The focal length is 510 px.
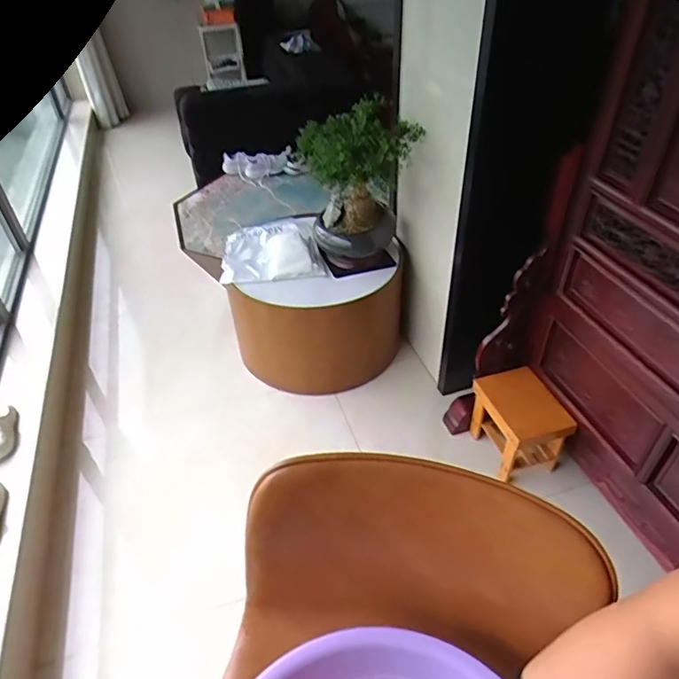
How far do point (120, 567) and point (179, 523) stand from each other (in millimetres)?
318

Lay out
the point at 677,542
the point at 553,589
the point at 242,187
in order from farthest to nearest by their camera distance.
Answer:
the point at 242,187 > the point at 677,542 > the point at 553,589

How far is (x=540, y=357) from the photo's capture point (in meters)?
1.663

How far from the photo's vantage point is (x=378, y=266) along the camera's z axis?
185.3 cm

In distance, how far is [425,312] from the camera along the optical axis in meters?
2.124

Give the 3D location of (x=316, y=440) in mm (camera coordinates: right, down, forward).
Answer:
(-103, 461, 2324)

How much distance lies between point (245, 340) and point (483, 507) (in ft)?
5.302

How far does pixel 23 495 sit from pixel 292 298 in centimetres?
102.6

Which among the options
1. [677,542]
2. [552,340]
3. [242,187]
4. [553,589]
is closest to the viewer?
[553,589]

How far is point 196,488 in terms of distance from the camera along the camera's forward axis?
2.425 metres

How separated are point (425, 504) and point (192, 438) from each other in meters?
2.226

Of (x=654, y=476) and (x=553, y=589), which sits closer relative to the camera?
(x=553, y=589)

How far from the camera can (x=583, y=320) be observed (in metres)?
1.458

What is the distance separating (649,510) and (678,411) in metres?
0.314

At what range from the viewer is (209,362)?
251.4 cm

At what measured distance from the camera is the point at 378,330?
193.7 centimetres

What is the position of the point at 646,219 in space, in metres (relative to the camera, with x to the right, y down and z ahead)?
(0.699, -0.273, 1.165)

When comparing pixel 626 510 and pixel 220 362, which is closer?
pixel 626 510

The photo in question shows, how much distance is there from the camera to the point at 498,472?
1.791 meters

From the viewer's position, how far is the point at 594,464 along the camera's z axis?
1551mm

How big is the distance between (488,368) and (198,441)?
1.439 meters

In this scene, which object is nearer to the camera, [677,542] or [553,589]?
[553,589]

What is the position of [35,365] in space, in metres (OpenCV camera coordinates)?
(-1.307, 0.112, 2.197)
